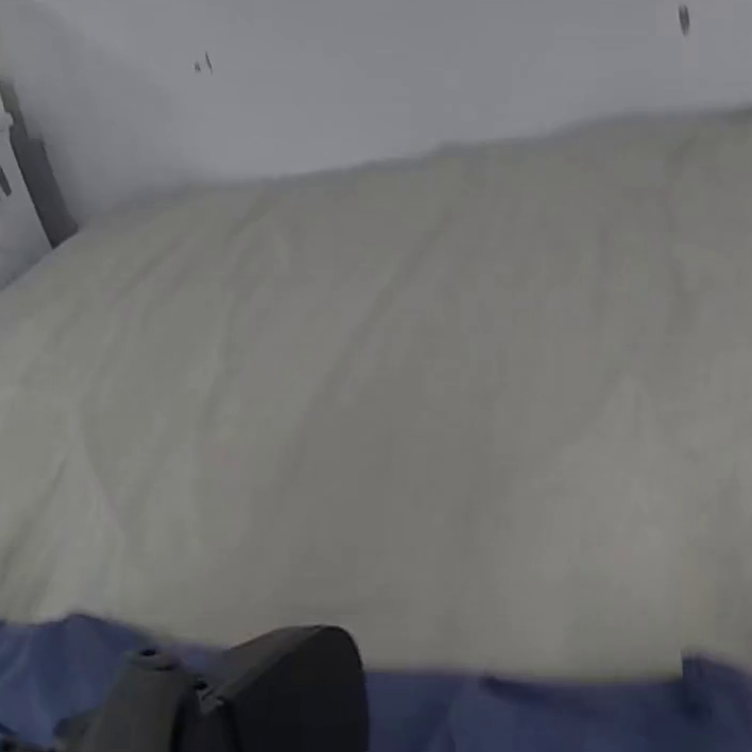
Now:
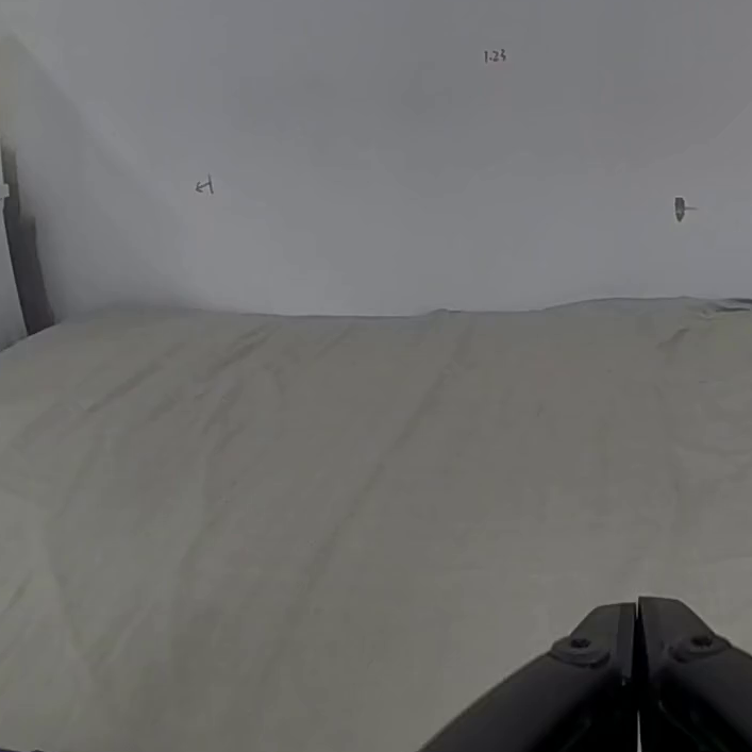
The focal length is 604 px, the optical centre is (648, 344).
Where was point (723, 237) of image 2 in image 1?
[731, 46]
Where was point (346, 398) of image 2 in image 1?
[355, 238]
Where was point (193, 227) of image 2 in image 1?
[195, 107]
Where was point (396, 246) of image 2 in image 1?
[398, 88]
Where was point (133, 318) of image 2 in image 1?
[150, 207]
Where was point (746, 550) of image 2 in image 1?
[742, 343]
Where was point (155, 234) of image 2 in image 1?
[160, 123]
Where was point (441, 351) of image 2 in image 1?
[448, 182]
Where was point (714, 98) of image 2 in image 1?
out of view
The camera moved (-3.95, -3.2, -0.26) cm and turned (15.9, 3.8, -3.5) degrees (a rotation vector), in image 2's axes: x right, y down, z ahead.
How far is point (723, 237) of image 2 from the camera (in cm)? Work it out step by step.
Same point in image 1: (731, 46)
Lens distortion: too large to triangulate
Estimated depth ≈ 113.6 cm
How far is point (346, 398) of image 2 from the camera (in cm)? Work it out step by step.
Same point in image 1: (355, 238)
Lens distortion: too large to triangulate
Estimated depth ≈ 71.8 cm
